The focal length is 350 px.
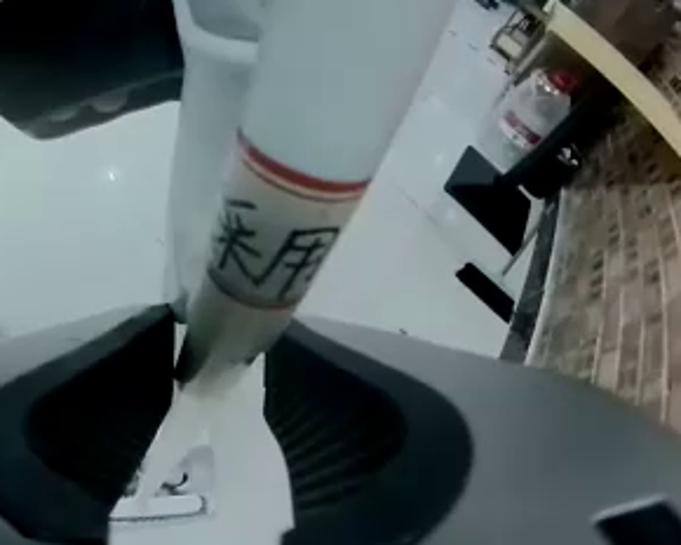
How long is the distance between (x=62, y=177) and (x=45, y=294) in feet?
1.01

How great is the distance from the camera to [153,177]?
81.0 centimetres

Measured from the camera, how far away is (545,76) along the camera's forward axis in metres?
1.36

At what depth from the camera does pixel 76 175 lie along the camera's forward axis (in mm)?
700

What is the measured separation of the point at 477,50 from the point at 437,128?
139.4cm

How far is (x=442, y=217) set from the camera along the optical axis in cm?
130.2

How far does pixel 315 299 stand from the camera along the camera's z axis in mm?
943

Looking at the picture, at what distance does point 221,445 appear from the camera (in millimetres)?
703

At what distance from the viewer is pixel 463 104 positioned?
1.79m

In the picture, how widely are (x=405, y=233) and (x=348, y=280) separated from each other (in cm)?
28.8

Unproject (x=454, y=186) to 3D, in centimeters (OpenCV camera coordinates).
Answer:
(44.3, -30.3, 138.6)

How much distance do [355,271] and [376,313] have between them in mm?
125

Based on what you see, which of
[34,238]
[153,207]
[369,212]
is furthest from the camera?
[369,212]

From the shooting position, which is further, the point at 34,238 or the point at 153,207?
the point at 153,207

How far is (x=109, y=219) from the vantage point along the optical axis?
717 millimetres

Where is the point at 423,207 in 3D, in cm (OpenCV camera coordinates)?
(29.3, -21.1, 127.7)

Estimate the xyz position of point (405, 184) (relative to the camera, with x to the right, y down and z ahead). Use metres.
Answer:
(0.236, -0.299, 1.285)

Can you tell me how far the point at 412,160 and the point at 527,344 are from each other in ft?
2.40

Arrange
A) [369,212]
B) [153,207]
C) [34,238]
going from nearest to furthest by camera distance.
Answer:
[34,238] < [153,207] < [369,212]

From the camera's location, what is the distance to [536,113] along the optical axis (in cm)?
140.2

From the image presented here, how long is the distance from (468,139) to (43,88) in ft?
5.90

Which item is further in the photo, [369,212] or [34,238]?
[369,212]
